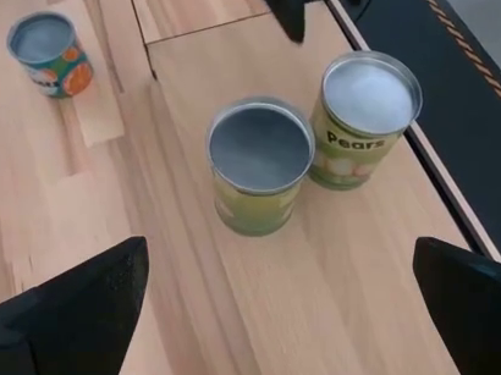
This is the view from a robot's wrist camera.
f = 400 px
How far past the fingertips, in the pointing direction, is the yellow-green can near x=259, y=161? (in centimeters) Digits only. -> 14.2
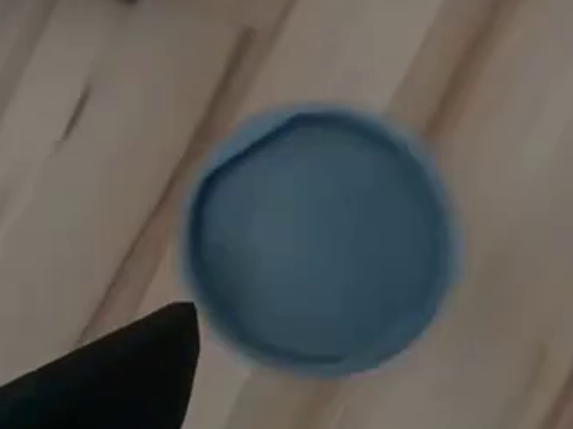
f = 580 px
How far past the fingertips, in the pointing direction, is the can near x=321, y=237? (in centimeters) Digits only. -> 3.1
